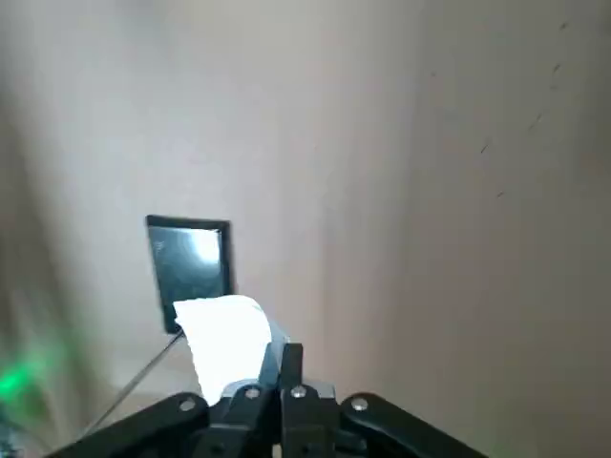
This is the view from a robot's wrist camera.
Q: Determine the distance from the point at column 19, row 364 to the filter paper @ column 228, row 339. I need it in cm.
A: 86.3 cm
Q: Determine the distance from the point at column 120, row 132 to the point at column 222, row 97. I need it in cm.
A: 16.8 cm
Q: Determine the distance from the point at column 576, row 71 to the point at column 223, row 131. I need it in cm.
A: 39.3 cm
